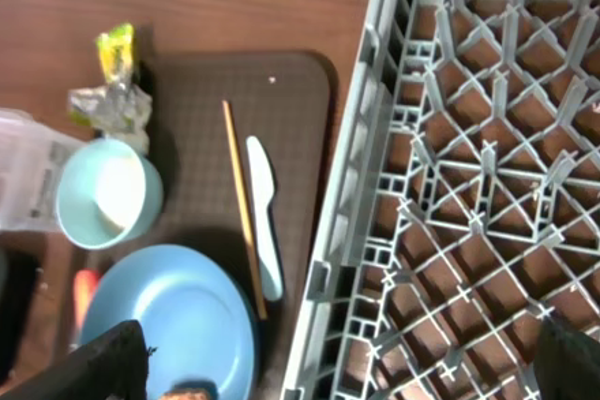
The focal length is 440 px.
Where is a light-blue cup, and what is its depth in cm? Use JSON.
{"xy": [86, 228], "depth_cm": 49.9}
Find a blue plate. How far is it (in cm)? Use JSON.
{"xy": [165, 287], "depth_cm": 47.0}
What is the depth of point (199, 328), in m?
0.459
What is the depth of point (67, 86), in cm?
59.6
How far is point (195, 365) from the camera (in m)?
0.453
